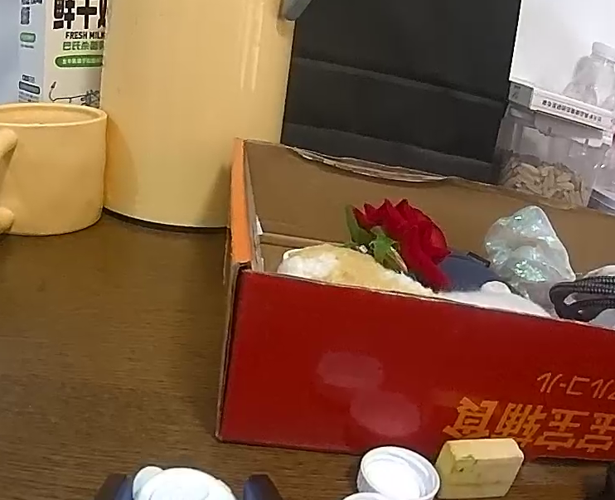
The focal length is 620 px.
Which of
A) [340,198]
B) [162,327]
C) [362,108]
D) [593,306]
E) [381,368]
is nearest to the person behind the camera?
[381,368]

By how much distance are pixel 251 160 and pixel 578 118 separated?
335 millimetres

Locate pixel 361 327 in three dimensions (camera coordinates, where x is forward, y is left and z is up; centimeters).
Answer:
(20.4, -1.8, -2.5)

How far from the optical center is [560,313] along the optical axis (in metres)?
0.35

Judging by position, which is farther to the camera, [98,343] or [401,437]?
[98,343]

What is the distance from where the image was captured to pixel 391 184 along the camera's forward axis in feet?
1.40

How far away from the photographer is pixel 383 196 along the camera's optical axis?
16.81 inches

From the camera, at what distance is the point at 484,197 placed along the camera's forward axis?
17.11 inches

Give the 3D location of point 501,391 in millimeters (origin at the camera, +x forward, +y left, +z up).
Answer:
(221, -75, -50)

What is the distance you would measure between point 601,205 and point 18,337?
1.912ft

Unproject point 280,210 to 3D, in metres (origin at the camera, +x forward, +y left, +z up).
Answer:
(0.423, 0.018, 0.027)

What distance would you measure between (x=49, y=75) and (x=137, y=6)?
119 millimetres

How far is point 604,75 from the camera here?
2.179ft

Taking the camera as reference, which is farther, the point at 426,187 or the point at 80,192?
the point at 426,187

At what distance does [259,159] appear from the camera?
40.9 cm

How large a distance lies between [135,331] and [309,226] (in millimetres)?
172

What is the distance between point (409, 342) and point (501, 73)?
0.43 metres

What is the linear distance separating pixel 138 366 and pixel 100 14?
33.4 cm

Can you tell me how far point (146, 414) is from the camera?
22.9 cm

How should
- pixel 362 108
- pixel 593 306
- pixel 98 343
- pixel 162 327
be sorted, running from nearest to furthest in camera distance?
pixel 98 343, pixel 162 327, pixel 593 306, pixel 362 108

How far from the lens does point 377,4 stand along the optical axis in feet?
1.78

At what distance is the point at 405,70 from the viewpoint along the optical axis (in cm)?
56.1

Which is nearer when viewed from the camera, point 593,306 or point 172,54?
point 593,306
